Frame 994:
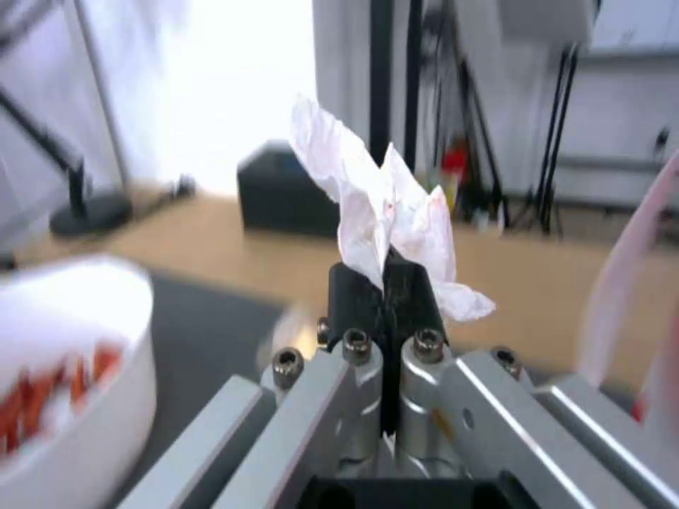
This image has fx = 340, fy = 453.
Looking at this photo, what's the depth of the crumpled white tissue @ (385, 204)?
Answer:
About 13 centimetres
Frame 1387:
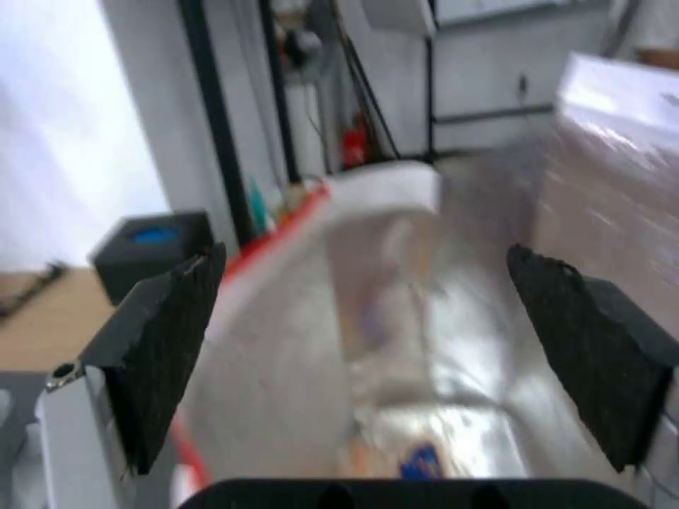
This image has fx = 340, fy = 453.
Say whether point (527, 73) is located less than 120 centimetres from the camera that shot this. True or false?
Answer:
False
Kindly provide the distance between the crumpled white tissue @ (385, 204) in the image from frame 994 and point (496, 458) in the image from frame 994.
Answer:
About 8 centimetres
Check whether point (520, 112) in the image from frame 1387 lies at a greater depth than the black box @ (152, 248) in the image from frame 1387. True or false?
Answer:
True
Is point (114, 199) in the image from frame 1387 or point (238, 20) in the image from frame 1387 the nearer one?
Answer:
Point (114, 199) in the image from frame 1387
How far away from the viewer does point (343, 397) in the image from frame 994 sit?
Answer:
About 8 centimetres
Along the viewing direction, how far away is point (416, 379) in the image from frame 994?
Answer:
About 9 centimetres
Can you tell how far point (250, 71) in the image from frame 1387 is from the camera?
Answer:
About 116 centimetres
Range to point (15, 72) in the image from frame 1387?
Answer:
About 65 centimetres
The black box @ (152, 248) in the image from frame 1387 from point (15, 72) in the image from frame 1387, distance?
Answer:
About 36 centimetres
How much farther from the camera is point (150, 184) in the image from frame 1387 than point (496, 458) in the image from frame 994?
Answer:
67 centimetres
